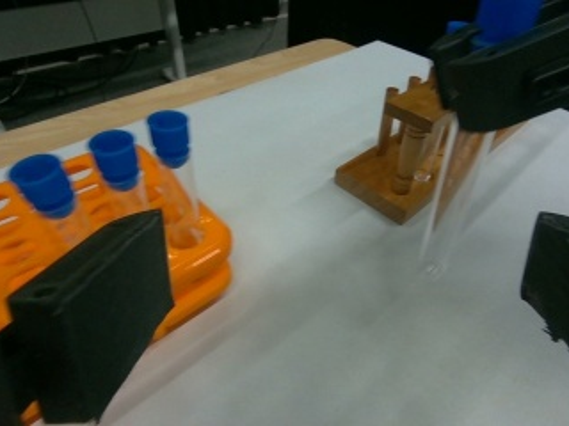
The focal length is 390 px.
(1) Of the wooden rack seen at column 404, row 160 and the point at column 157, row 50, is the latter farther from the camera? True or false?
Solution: true
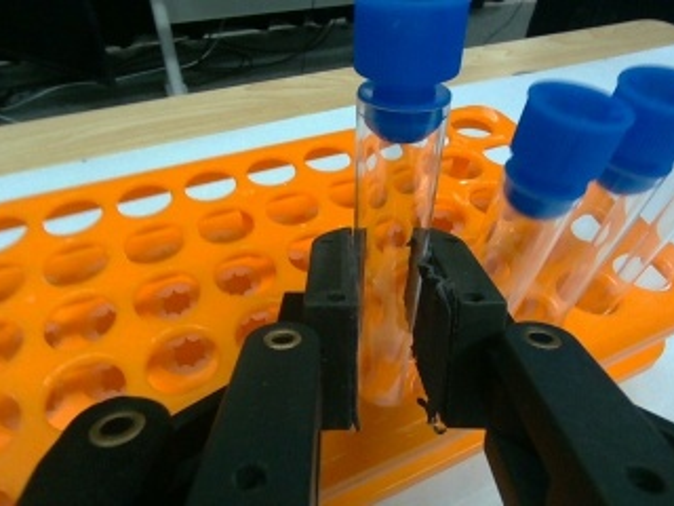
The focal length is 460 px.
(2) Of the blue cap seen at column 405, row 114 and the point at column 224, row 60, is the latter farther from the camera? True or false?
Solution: true
